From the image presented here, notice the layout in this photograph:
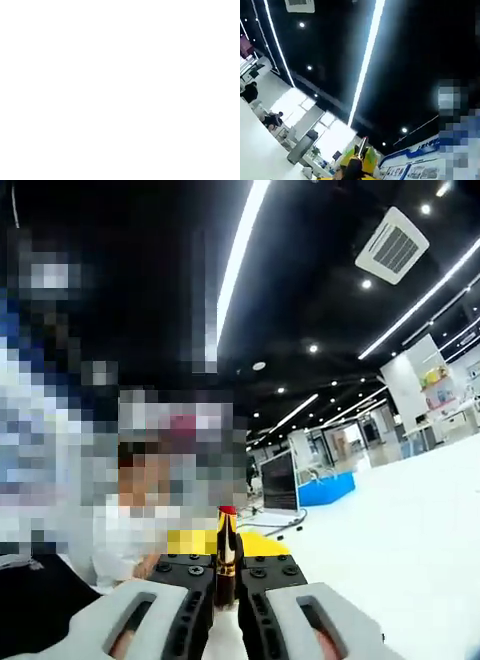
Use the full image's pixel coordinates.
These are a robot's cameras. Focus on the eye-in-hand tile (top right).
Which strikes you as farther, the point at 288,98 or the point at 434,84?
the point at 288,98

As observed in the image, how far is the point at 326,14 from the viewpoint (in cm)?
226.8

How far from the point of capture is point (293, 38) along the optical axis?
3.289 meters

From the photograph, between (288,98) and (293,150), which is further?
(288,98)

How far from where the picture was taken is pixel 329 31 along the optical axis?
2.565 meters

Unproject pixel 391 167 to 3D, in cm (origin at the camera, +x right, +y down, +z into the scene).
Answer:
(94.5, 207.9, 289.6)

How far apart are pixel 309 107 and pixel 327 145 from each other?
1813 millimetres

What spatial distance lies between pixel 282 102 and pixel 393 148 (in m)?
4.828

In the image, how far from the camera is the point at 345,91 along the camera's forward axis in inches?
146.20

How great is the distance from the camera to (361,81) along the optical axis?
2.612m

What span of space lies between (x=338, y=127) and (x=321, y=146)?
3.371ft

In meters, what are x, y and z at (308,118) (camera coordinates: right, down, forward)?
(-2.055, 1.090, 4.617)

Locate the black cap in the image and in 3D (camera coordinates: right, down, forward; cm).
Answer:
(349, 177), at (-0.8, 8.1, 9.5)

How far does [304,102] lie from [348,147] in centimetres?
266.8

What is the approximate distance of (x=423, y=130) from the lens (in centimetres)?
270.5

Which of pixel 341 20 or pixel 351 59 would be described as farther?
pixel 351 59

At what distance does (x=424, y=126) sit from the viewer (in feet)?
8.621

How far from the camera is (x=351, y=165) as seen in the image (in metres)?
0.111
